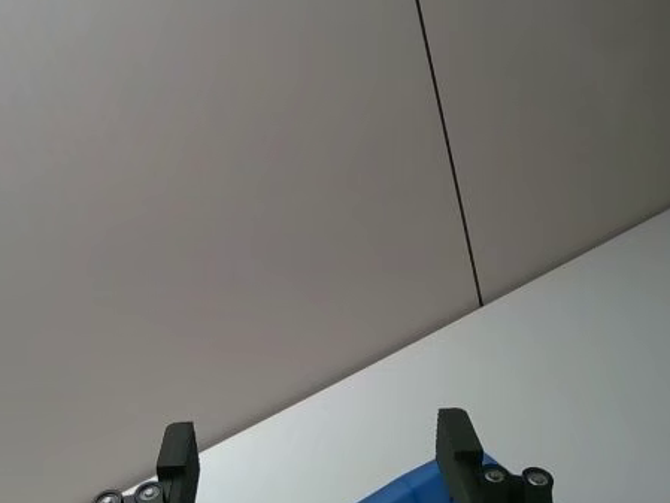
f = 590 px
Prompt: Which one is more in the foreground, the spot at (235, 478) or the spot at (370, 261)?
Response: In the depth comparison of the spot at (235, 478) and the spot at (370, 261), the closer one is the spot at (235, 478).

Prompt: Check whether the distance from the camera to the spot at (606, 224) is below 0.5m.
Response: No.

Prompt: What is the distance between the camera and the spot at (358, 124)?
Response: The spot at (358, 124) appears at a camera distance of 0.585m.

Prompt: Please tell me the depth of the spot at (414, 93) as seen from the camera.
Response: The camera is separated from the spot at (414, 93) by 0.608m.

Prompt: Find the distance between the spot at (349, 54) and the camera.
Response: Looking through the camera, the spot at (349, 54) is about 0.567m away.

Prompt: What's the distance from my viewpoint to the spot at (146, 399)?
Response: Relative to the camera, the spot at (146, 399) sits at a depth of 0.532m.

